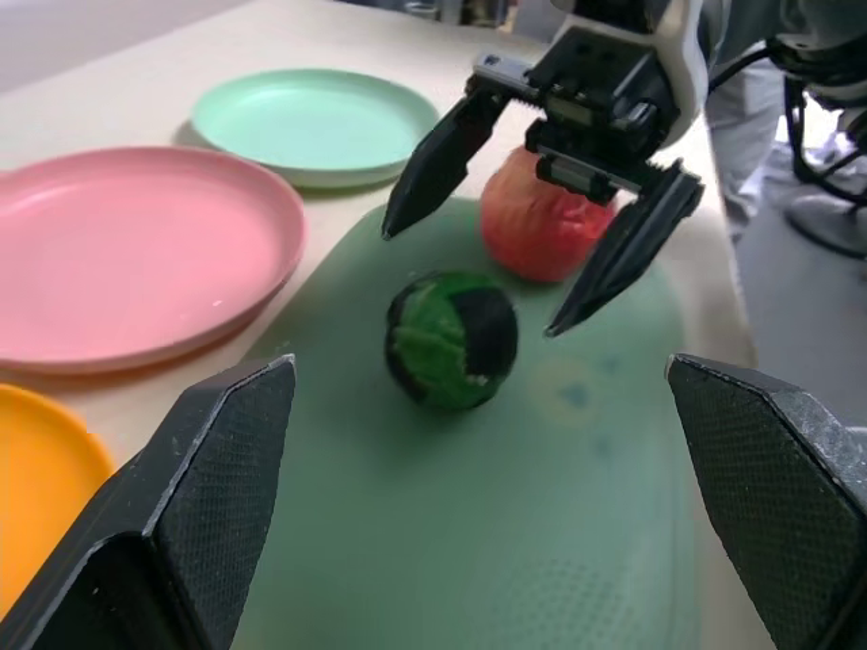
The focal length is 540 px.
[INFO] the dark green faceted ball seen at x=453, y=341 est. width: 6 centimetres
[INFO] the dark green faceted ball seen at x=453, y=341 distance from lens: 21 centimetres
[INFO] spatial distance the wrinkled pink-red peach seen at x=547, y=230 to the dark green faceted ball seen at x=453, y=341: 11 centimetres
